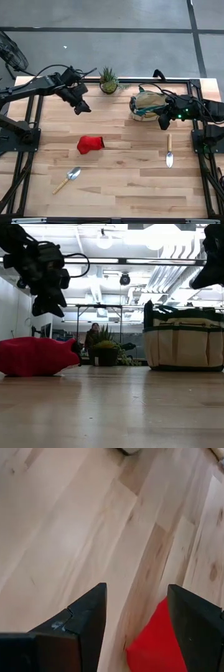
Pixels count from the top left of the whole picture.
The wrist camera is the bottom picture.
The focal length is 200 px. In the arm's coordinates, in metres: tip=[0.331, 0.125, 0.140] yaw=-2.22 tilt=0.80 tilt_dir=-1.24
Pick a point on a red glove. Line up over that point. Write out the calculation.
Red glove: at (160, 644)
Spot straight below the gripper: (70, 609)
Error right in the picture ≈ 0.095 m
Error up in the picture ≈ -0.038 m
Picture right, in the arm's axes = (cos(yaw), sin(yaw)) = (cos(-2.22), sin(-2.22)) = (-0.605, -0.797)
Picture up, in the arm's axes = (-sin(yaw), cos(yaw)) = (0.797, -0.605)
Move = error right * picture right + error up * picture up = 0.095 * (-0.605, -0.797) + (-0.038) * (0.797, -0.605) = (-0.088, -0.053) m
Goal = tip + move = (0.331, 0.125) + (-0.088, -0.053) = (0.243, 0.072) m
Length of the move = sqrt((-0.088)^2 + (-0.053)^2) = 0.103 m
Already lined up (within 0.02 m)? 0.103 >= 0.02, so no
